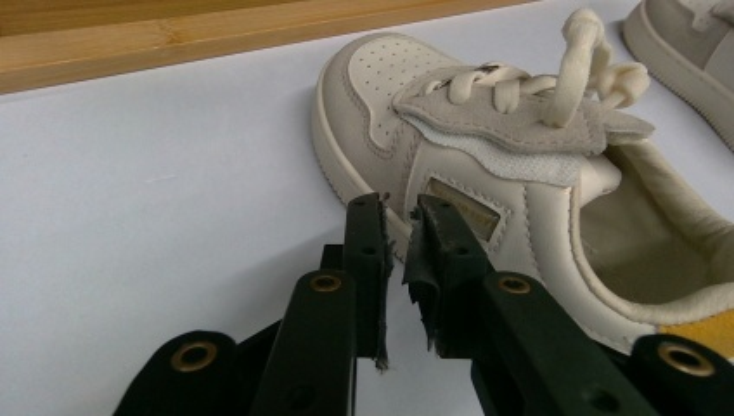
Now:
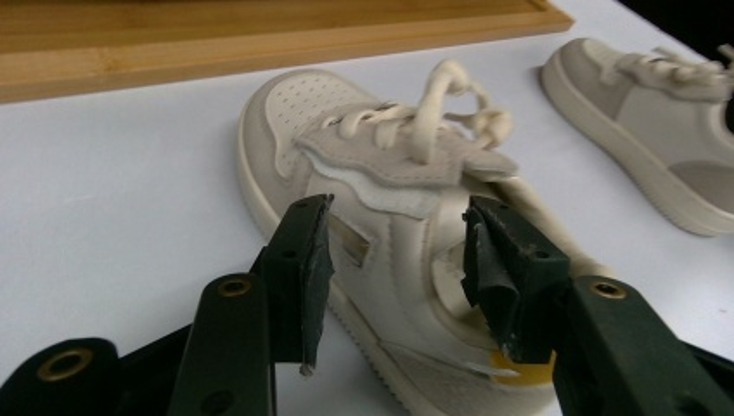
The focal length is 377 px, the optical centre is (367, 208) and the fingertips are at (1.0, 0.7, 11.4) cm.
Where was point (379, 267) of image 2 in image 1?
[514, 240]
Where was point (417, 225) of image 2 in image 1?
[561, 194]
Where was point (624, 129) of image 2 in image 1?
[711, 77]
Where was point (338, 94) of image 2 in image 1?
[423, 58]
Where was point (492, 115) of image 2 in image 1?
[623, 71]
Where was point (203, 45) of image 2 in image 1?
[263, 13]
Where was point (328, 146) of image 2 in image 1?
[438, 112]
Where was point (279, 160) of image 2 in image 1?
[374, 130]
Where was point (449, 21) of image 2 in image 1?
out of view
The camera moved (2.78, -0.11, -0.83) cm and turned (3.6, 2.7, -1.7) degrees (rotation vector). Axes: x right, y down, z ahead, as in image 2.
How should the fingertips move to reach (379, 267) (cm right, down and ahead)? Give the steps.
Match in image 1: (514, 240)
Lens distortion: small
With the camera's turn undone = (514, 240) rotated by (-3.6, -2.7, 1.7) degrees = (494, 267)
Disparity in x = 494 - 379 = 115 px
Pixels from centre = 494 - 367 = 127 px
Depth = (focal length × move right - pixels from centre × move ahead) / disparity = (377 × 2.78 - 127 × (-0.83)) / 115 = (1048.06 - (-105.41)) / 115 = 1153.47 / 115 = 10.0 cm
Right of the camera = (x - centre x) × depth / focal length = (379 - 367) × 10.0 / 377 = 0.3 cm
Down from the camera = (y - centre y) × depth / focal length = (267 - 208) × 10.0 / 377 = 1.6 cm
Offset = (right, down, depth) - fingertips = (0.3, 1.6, 10.0) - (1.0, 0.7, 11.4) = (-0.7, 0.9, -1.4) cm
Between the fingers? yes
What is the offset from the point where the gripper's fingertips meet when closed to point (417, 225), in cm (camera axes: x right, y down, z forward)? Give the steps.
Match in image 1: (561, 194)
Lens distortion: small
With the camera's turn undone = (561, 194) rotated by (-3.6, -2.7, 1.7) degrees = (539, 223)
Disparity in x = 539 - 417 = 122 px
Pixels from centre = 539 - 367 = 172 px
Depth = (focal length × move right - pixels from centre × move ahead) / disparity = (377 × 2.78 - 172 × (-0.83)) / 122 = (1048.06 - (-142.76)) / 122 = 1190.82 / 122 = 9.8 cm
Right of the camera = (x - centre x) × depth / focal length = (417 - 367) × 9.8 / 377 = 1.3 cm
Down from the camera = (y - centre y) × depth / focal length = (225 - 208) × 9.8 / 377 = 0.4 cm
Offset = (right, down, depth) - fingertips = (1.3, 0.4, 9.8) - (1.0, 0.7, 11.4) = (0.3, -0.3, -1.6) cm
Between the fingers? yes
